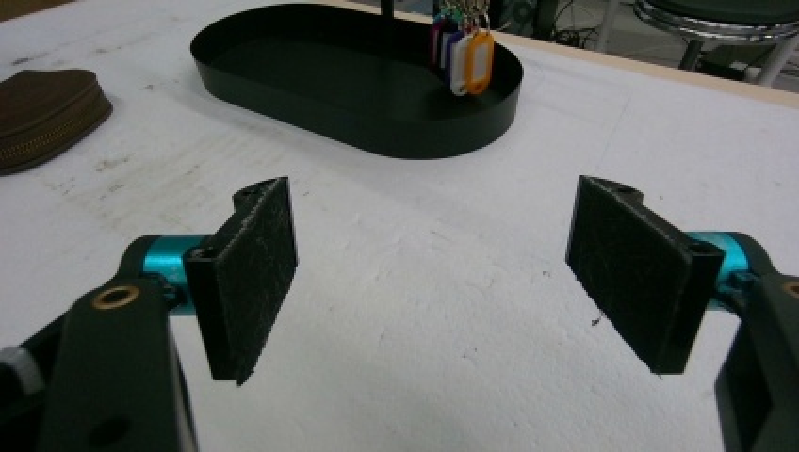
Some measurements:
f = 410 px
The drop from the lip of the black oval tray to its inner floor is 0.028 m.
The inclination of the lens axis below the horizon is 46°.
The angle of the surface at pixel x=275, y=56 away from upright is 89°.
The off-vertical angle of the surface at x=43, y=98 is 89°.
